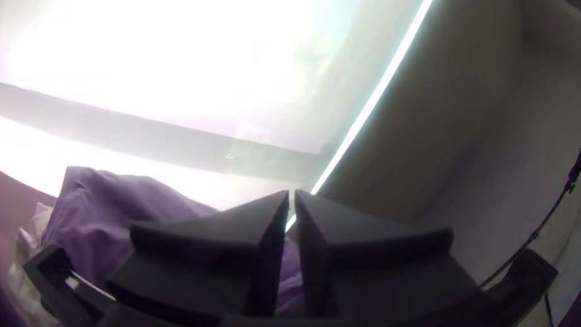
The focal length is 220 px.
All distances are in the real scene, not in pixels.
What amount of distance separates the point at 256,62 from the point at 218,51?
69 mm

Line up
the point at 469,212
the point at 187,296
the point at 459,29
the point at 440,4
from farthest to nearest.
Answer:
1. the point at 469,212
2. the point at 459,29
3. the point at 440,4
4. the point at 187,296

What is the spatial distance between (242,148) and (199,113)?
0.12 meters

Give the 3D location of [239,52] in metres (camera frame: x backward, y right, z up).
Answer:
(-0.322, -0.086, 0.182)

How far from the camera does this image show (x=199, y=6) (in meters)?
0.25

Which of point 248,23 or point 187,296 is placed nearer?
point 187,296

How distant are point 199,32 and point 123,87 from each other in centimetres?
16.8

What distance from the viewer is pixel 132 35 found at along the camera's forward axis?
23.2 cm

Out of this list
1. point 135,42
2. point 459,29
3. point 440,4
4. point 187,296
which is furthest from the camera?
point 459,29

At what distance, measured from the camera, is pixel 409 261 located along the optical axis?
0.04m

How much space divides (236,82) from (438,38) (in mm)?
491

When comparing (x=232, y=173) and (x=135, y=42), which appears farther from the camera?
(x=232, y=173)

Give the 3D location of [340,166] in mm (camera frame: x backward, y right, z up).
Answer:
(-575, 134, -9)

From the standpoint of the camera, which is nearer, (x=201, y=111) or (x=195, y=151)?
(x=201, y=111)

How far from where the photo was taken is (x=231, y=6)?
0.865 feet

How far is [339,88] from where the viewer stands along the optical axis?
433 millimetres

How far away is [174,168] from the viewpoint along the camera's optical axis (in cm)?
41.7

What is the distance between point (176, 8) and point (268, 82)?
0.21m

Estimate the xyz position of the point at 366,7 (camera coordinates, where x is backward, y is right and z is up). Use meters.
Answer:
(-0.323, 0.149, 0.297)

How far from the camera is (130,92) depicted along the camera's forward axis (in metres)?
0.29

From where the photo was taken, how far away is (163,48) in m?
0.27

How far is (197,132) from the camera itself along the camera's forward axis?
0.39 m

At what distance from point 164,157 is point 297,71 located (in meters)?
0.32
